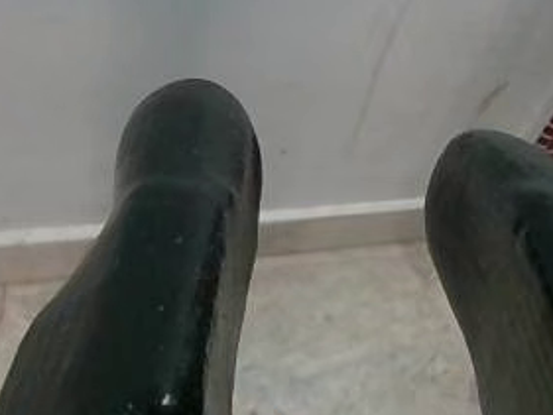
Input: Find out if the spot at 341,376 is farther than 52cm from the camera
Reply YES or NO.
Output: YES
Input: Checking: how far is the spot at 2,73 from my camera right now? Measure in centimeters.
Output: Approximately 74.4cm
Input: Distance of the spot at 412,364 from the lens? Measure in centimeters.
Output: Approximately 105.1cm
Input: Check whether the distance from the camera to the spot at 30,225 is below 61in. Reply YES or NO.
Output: YES
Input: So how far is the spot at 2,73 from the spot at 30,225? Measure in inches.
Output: Approximately 8.9in
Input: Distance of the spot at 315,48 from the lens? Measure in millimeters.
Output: Approximately 840mm
